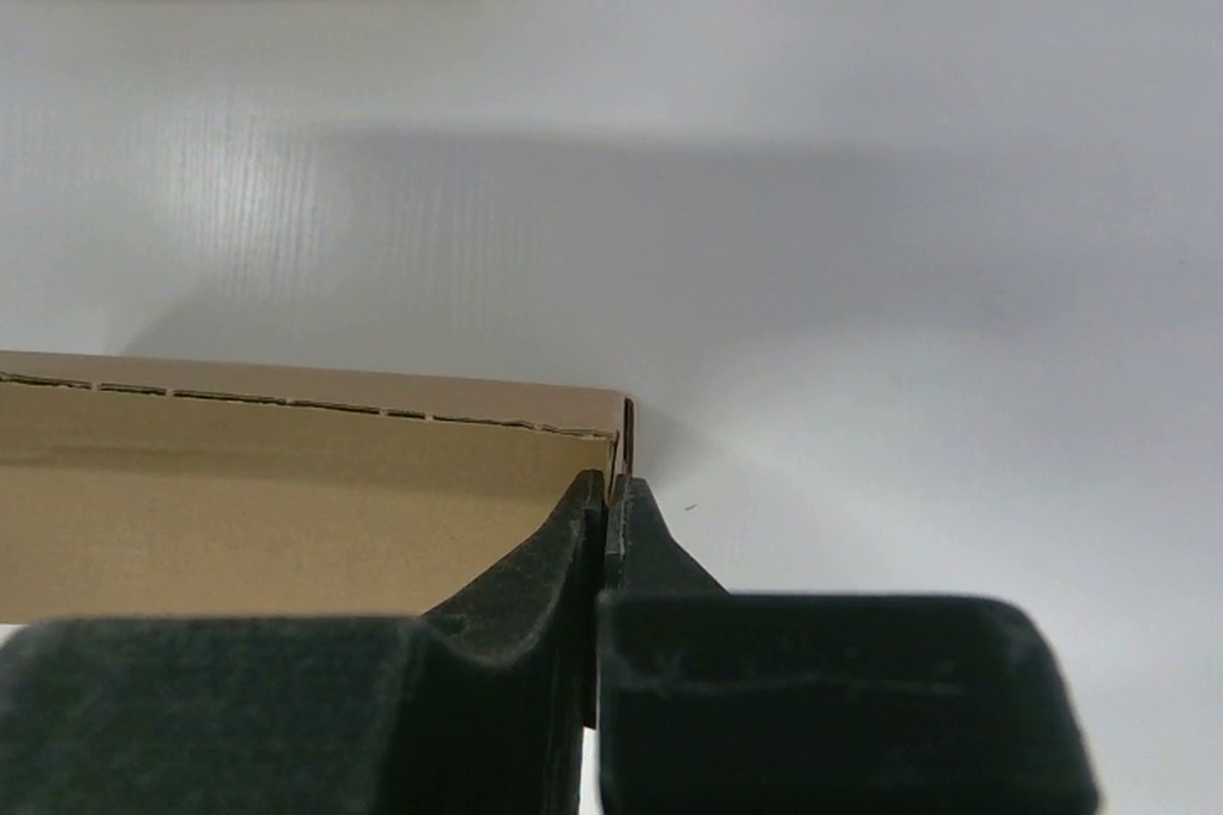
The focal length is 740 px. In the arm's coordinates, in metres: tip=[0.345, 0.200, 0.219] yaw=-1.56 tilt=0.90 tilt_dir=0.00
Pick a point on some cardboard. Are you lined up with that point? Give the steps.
Cardboard: pixel (135, 484)
Spot straight below the gripper: (631, 454)
Error right in the image ≈ -0.115 m
Error up in the image ≈ 0.001 m
Image right, in the arm's axes = (cos(yaw), sin(yaw)) = (cos(-1.56), sin(-1.56)) = (0.011, -1.000)
Image up, in the arm's axes = (-sin(yaw), cos(yaw)) = (1.000, 0.011)
Move = error right × image right + error up × image up = -0.115 × (0.011, -1.000) + 0.001 × (1.000, 0.011) = (0.000, 0.115) m
Target = tip + move = (0.345, 0.200) + (0.000, 0.115) = (0.345, 0.315) m
Distance to move = √(0.000² + 0.115²) = 0.115 m
Lined up (within 0.02 m)? 0.115 ≥ 0.02, so no
